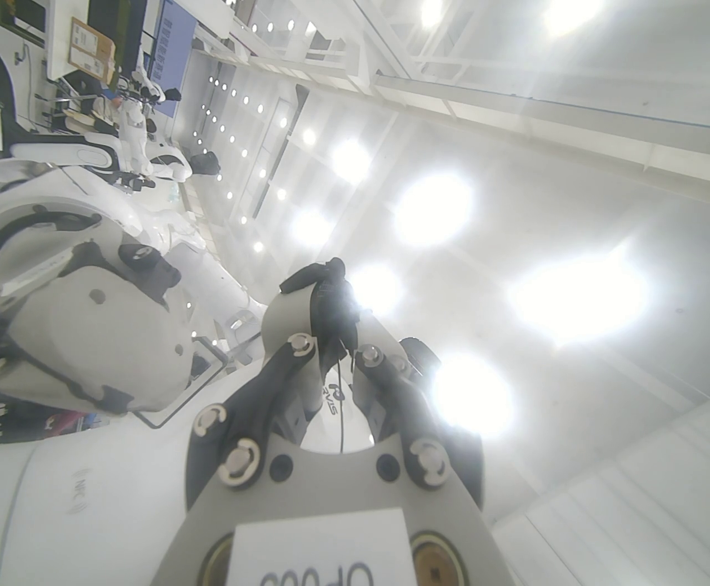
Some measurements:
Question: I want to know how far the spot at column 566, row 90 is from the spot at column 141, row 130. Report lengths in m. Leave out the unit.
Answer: 4.06

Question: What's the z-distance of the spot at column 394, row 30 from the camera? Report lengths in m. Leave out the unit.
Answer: 4.12

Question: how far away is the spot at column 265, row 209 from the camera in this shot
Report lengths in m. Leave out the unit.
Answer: 6.06

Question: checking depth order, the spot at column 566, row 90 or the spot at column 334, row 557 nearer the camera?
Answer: spot at column 334, row 557

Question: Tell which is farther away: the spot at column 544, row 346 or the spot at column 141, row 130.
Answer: spot at column 544, row 346

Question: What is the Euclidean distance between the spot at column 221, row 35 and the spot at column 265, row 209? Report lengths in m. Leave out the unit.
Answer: 3.40

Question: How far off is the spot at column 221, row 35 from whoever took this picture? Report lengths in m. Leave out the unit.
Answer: 4.87

